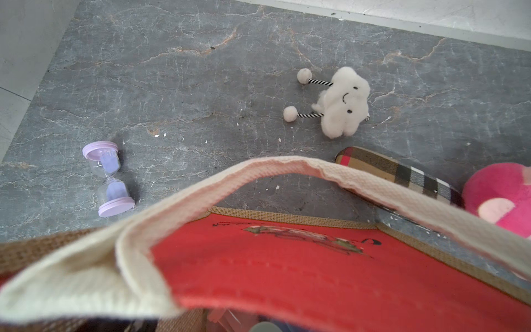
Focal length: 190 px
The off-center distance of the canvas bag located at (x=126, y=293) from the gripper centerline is 39 mm to the left.
